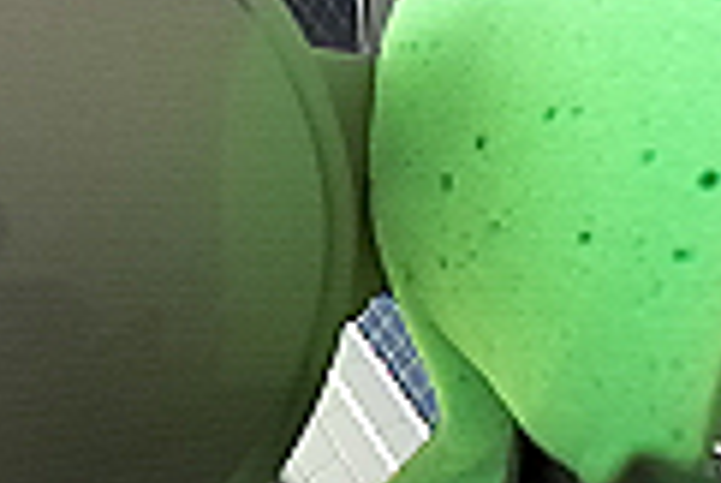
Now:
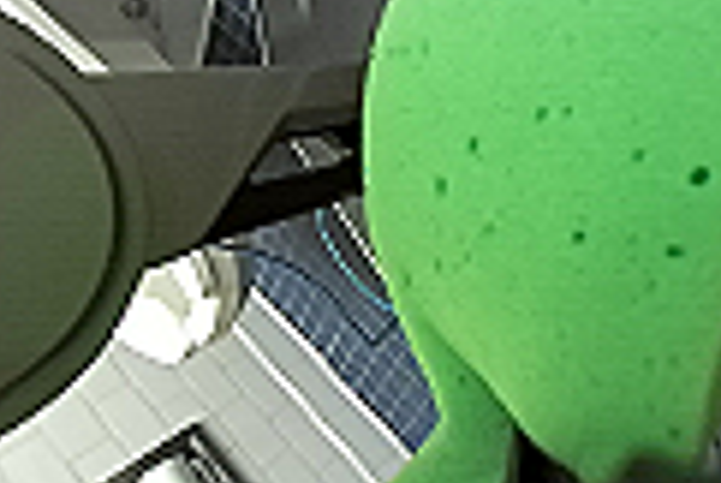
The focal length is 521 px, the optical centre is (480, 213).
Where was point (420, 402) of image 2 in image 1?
hidden
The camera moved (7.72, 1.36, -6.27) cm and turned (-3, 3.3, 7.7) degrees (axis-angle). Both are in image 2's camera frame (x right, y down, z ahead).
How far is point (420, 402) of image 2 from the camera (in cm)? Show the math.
Same point in image 1: hidden, so can't triangulate
Estimated depth: about 112.7 cm
